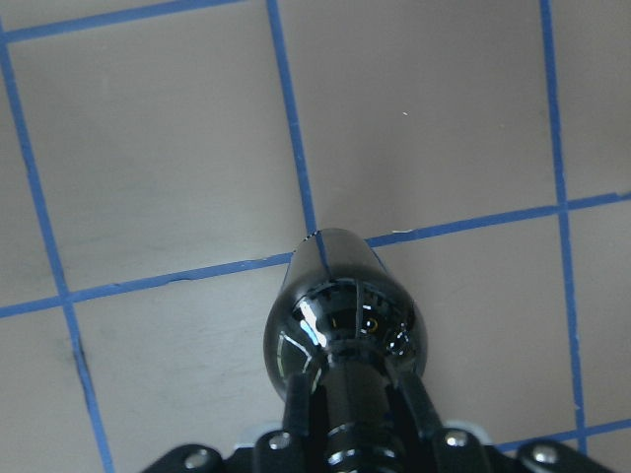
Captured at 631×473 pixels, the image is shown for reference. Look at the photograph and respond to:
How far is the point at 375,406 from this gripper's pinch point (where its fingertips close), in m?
0.03

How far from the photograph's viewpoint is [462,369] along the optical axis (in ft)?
1.50

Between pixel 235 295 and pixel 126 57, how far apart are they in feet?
0.78

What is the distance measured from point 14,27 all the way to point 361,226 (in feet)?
1.17

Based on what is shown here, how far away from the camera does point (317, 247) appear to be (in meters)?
0.28

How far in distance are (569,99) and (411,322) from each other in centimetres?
34.6

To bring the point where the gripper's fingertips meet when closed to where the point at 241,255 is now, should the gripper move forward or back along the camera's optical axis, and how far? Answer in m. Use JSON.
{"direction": "forward", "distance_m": 0.273}

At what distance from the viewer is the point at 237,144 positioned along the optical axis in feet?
1.38

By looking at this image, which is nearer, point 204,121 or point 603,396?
point 204,121

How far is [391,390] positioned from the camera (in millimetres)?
145

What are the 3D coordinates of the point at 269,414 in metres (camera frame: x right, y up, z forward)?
(-0.050, -0.180, 0.457)

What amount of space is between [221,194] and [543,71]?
32.0cm

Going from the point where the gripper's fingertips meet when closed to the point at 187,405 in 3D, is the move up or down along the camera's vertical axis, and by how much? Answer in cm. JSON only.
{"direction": "down", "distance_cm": 11.1}

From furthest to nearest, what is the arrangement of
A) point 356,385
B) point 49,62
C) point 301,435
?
1. point 49,62
2. point 356,385
3. point 301,435

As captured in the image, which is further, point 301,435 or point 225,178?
point 225,178

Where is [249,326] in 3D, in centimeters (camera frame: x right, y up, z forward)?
(-6.8, -8.9, 44.4)

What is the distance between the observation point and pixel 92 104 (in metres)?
0.41

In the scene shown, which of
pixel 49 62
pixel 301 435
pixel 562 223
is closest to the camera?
pixel 301 435

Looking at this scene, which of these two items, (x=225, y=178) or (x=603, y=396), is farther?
(x=603, y=396)

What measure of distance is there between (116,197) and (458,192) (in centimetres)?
32.0

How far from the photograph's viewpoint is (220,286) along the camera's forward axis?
43.7 centimetres

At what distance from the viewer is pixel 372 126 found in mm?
422

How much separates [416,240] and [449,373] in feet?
0.46

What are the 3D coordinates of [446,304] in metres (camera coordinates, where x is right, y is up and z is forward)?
(0.124, -0.067, 0.448)

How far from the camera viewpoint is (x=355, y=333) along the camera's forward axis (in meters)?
0.18

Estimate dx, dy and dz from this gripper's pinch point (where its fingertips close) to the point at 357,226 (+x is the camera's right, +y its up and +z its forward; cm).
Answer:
(2.4, 6.7, 27.3)

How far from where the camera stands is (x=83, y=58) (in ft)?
1.33
